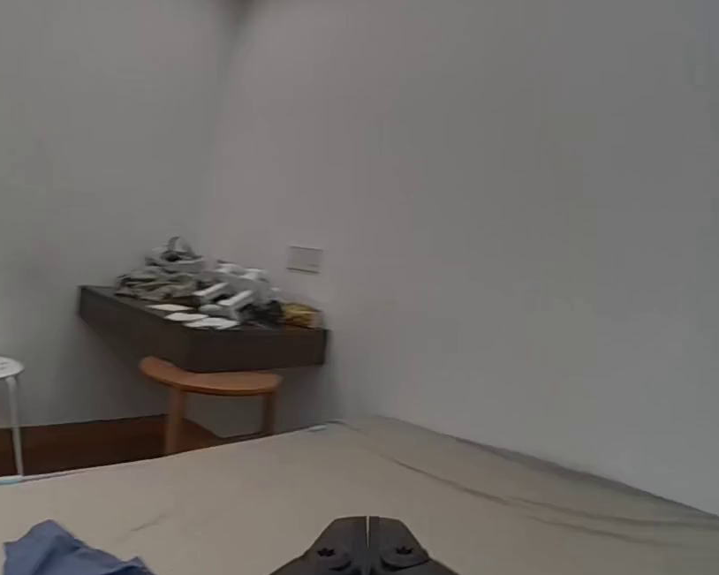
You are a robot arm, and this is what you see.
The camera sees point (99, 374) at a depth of 2108mm.
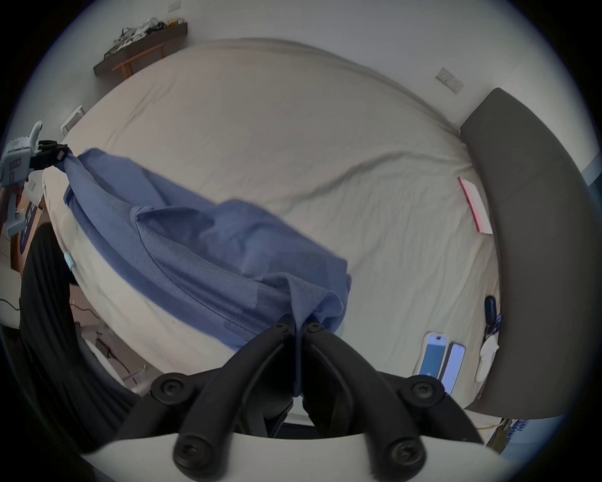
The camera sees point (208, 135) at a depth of 283mm.
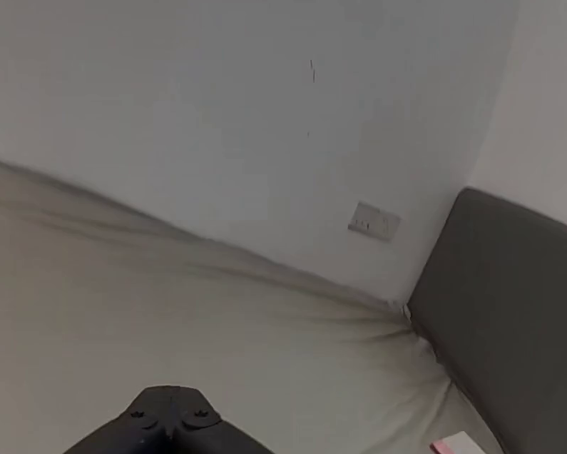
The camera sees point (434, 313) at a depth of 1293mm.
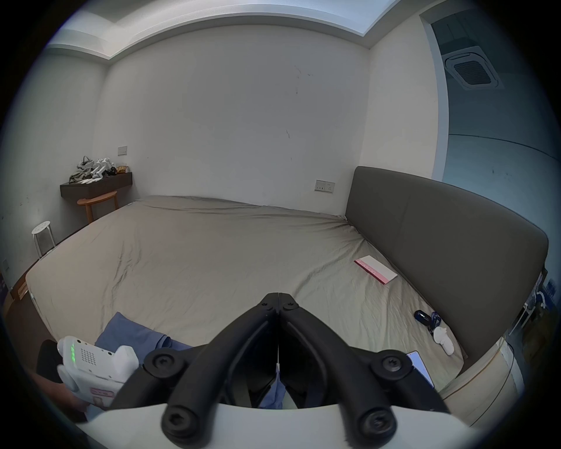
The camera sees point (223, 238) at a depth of 842mm.
